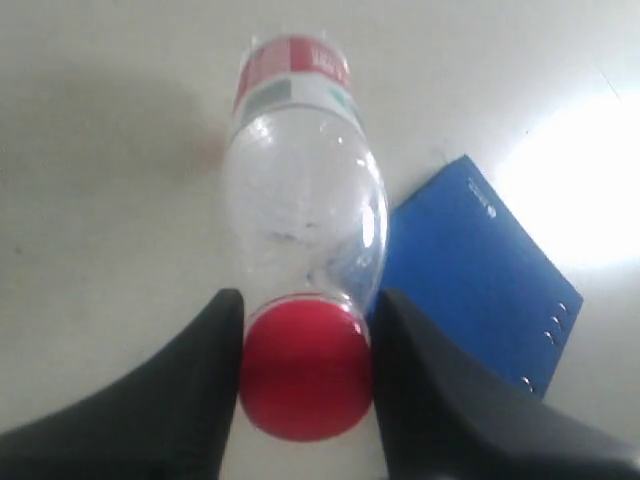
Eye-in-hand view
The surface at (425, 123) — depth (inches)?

16.8 in.

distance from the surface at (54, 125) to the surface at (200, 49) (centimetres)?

11.1 cm.

